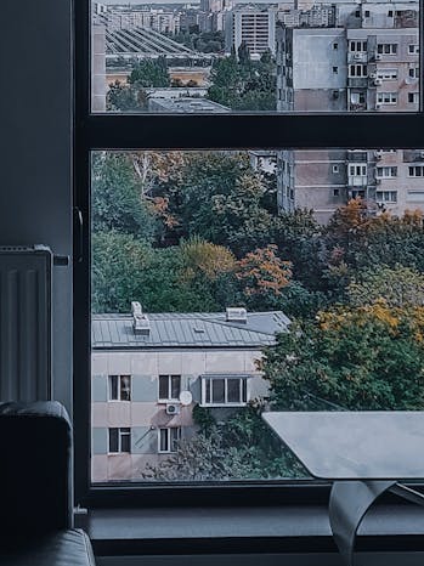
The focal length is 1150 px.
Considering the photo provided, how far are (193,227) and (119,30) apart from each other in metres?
0.57

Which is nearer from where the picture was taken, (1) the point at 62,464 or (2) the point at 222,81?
(1) the point at 62,464

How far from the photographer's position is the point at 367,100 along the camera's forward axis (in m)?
3.13

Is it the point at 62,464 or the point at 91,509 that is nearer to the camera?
the point at 62,464

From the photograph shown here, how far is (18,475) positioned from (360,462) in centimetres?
74

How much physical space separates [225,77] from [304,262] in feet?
1.82

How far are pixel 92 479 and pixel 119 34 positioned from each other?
3.98ft

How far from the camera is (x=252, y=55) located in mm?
3079

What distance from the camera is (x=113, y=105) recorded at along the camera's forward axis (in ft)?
10.1

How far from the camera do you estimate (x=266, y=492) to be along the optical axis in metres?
3.24

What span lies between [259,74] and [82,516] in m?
1.25

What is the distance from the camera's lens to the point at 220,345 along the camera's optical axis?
3.19m

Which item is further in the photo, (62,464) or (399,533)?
(399,533)

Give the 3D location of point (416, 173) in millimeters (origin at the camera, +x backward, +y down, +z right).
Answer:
(-3197, -303, 560)

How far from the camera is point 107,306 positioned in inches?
125

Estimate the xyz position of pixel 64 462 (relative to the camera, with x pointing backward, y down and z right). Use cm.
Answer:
(-231, 35, -29)

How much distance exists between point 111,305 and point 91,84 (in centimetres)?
60

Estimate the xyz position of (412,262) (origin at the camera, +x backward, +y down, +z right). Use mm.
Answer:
(-3236, -58, 552)

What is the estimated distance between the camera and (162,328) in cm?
317

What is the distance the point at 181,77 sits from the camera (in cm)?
307

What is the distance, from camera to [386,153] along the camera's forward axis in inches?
125
